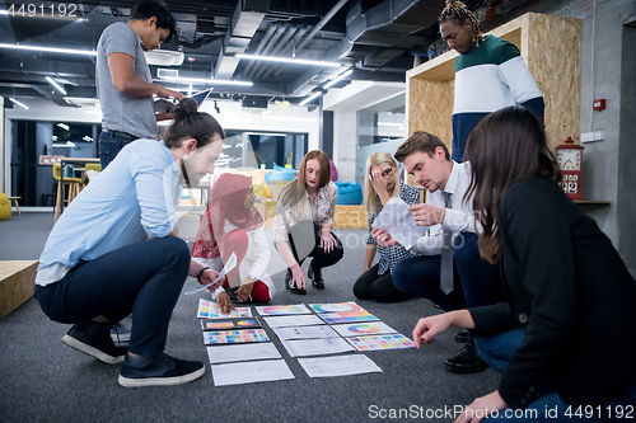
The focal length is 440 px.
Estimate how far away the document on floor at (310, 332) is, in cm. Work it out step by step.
Edges: (276, 334), (334, 330)
Actual size ~ 24.1 cm
Size in the image = sqrt((334 - 276)**2 + (334 - 330)**2) = 58 px
Distance = focal length * actual size / size in the image = 440 * 24.1 / 58 = 182.8 cm
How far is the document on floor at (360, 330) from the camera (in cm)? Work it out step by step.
Edges: (331, 326), (397, 332)
Actual size ~ 28.7 cm
Size in the image = sqrt((397 - 331)**2 + (332 - 326)**2) = 66 px
Distance = focal length * actual size / size in the image = 440 * 28.7 / 66 = 191.3 cm
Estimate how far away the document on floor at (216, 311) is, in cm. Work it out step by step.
Edges: (198, 308), (252, 315)
Actual size ~ 26.7 cm
Size in the image = sqrt((252 - 198)**2 + (315 - 308)**2) = 54 px
Distance = focal length * actual size / size in the image = 440 * 26.7 / 54 = 217.6 cm
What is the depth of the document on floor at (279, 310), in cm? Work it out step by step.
Edges: (256, 311), (308, 308)
Actual size ~ 25.9 cm
Size in the image = sqrt((308 - 256)**2 + (311 - 308)**2) = 52 px
Distance = focal length * actual size / size in the image = 440 * 25.9 / 52 = 219.2 cm
